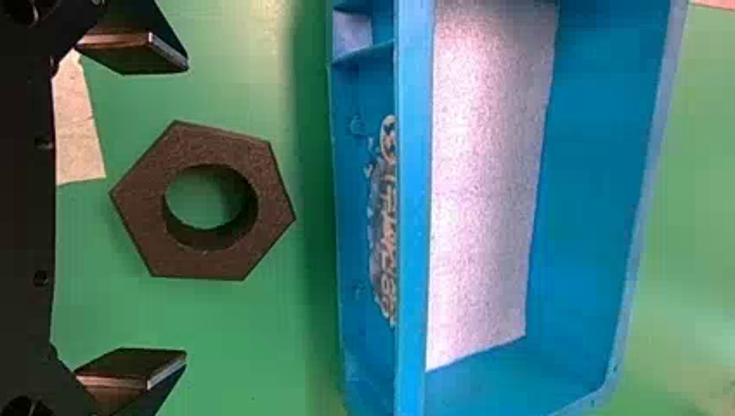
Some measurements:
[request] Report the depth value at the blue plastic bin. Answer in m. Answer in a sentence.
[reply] The depth of the blue plastic bin is 0.335 m.
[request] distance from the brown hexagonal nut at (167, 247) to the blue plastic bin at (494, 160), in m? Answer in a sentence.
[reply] In the real scene, the brown hexagonal nut at (167, 247) and the blue plastic bin at (494, 160) are separated by 0.267 m, point to point.
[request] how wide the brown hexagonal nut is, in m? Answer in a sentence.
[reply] The estimated width of the brown hexagonal nut is 0.084 m.
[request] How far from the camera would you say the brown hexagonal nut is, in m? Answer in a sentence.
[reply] The camera sees the brown hexagonal nut at a depth of 0.204 m.
